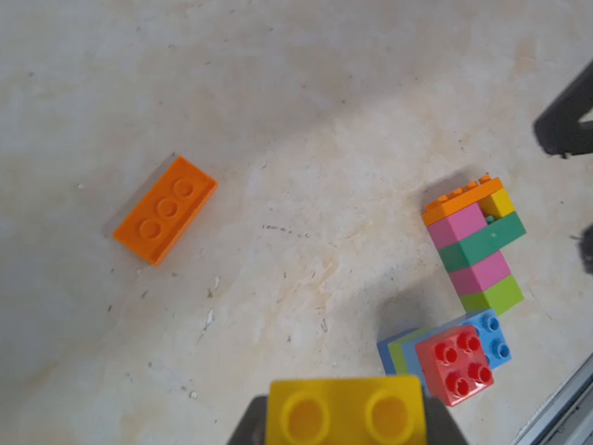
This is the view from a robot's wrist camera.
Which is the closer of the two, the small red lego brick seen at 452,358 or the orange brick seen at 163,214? small red lego brick
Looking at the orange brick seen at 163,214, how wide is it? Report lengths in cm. 3.2
